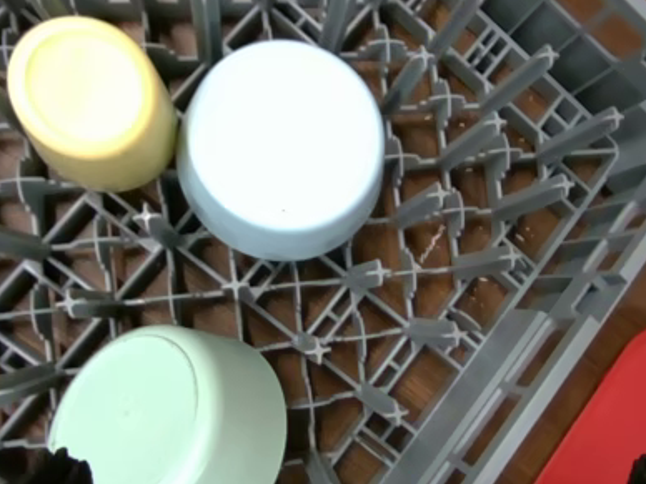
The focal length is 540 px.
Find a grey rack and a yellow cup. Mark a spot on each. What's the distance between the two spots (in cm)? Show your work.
Grey rack: pixel (560, 112), depth ~ 38.9 cm
Yellow cup: pixel (89, 97), depth ~ 22.0 cm
Offset across the image ~ 26.2 cm
Depth offset = 38.9 - 22.0 = 16.9 cm
Distance = sqrt(offset across the image**2 + depth offset**2) = sqrt(26.2**2 + 16.9**2) = 31.2 cm
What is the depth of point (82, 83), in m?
0.22
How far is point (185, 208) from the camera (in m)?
0.34
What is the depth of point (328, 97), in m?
0.27
